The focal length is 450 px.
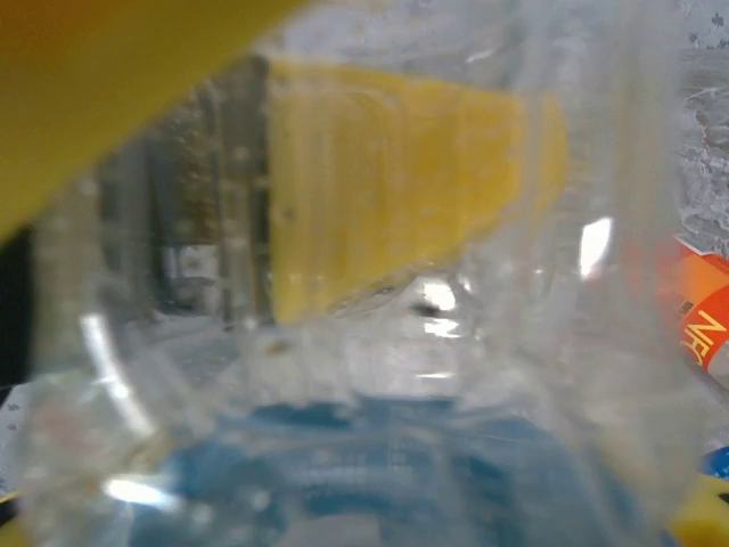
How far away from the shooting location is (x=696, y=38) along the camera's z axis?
0.481 m

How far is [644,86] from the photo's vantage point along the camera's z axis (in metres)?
0.449

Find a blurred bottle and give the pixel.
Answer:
(376, 342)

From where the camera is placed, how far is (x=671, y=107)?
1.434ft

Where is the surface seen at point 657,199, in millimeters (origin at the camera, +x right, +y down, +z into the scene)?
(248, -63, 374)

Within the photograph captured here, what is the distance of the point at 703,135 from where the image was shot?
39.6 cm

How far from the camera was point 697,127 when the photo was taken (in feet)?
1.326

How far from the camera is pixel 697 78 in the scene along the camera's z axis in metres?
0.442

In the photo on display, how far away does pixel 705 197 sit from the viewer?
14.07 inches

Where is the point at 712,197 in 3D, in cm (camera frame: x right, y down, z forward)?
(27.9, -6.1, 35.4)

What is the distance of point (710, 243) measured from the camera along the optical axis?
0.332 meters
